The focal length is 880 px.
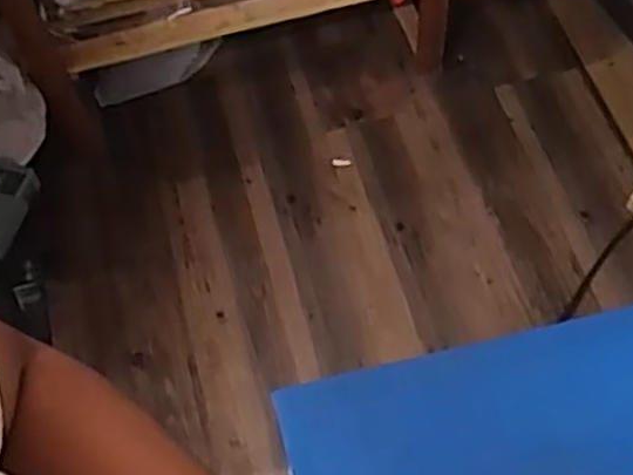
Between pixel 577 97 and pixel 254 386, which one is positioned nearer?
pixel 254 386

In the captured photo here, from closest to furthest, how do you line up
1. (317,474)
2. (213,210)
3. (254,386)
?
(317,474)
(254,386)
(213,210)

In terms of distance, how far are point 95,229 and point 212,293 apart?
0.930ft

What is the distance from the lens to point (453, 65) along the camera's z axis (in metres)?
1.865

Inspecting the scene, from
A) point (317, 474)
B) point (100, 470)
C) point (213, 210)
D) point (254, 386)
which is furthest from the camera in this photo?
point (213, 210)

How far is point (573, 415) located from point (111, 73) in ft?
4.692

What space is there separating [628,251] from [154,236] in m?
0.926

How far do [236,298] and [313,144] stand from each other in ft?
1.210

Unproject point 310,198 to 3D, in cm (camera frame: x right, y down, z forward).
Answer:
(-1.3, -7.9, 178.5)

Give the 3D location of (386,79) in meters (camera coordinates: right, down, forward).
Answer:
(0.149, -0.339, 1.881)

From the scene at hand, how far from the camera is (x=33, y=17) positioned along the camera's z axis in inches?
63.31

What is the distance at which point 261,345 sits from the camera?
167.1 centimetres

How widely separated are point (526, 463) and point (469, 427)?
0.052 meters

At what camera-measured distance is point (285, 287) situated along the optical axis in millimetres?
1722

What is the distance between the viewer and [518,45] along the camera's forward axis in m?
1.868

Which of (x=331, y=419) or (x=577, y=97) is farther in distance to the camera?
(x=577, y=97)

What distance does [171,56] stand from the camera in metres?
1.937

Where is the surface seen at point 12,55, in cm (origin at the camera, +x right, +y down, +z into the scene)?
(-59.1, -35.3, 167.9)

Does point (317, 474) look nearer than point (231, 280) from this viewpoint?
Yes

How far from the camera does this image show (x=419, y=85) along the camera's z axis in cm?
186.4

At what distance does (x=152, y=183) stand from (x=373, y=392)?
122.3 centimetres

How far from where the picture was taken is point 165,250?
69.27 inches

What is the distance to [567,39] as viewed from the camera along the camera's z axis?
6.326ft
